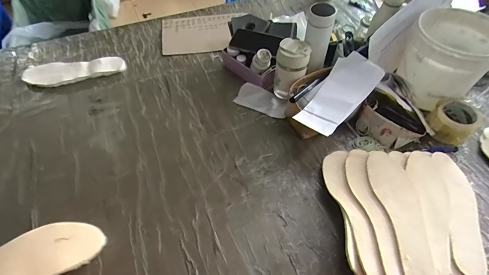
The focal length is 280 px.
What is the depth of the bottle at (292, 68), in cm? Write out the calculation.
Opposite edges: (297, 39), (282, 99)
Real span ≈ 16.9 cm
Span in the image = √((297 - 282)² + (99 - 39)²) = 62 px
Depth = focal length · real span / span in the image = 280 · 16.9 / 62 = 76.3 cm
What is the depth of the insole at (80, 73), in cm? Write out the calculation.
Opposite edges: (21, 78), (126, 65)
Real span ≈ 31.4 cm
Span in the image = √((126 - 21)² + (78 - 65)²) = 106 px
Depth = focal length · real span / span in the image = 280 · 31.4 / 106 = 82.9 cm
